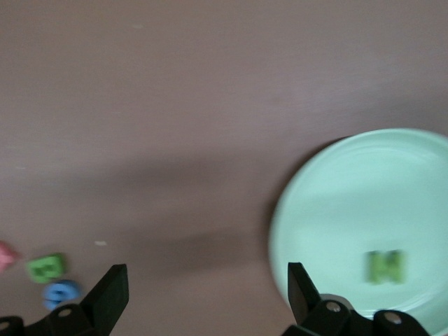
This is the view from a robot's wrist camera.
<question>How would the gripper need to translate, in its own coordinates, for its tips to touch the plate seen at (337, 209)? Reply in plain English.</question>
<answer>116 mm to the right, 11 mm up and 90 mm forward from the fingertips.</answer>
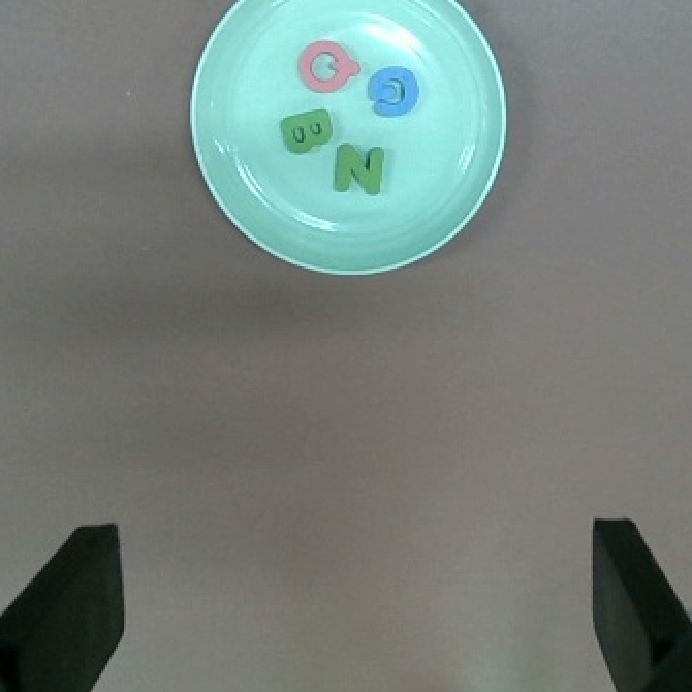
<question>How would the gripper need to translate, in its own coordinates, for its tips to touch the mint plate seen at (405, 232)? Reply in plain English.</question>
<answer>12 mm to the right, 25 mm up and 373 mm forward from the fingertips.</answer>
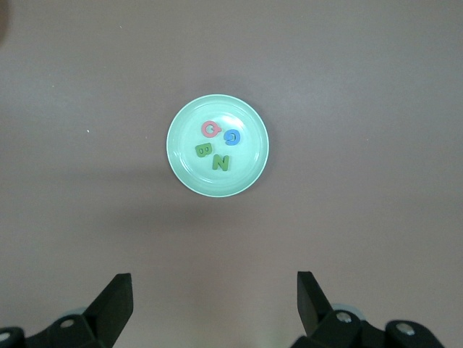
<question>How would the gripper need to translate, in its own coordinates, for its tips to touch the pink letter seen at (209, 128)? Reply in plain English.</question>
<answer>33 mm to the left, 105 mm up and 408 mm forward from the fingertips.</answer>
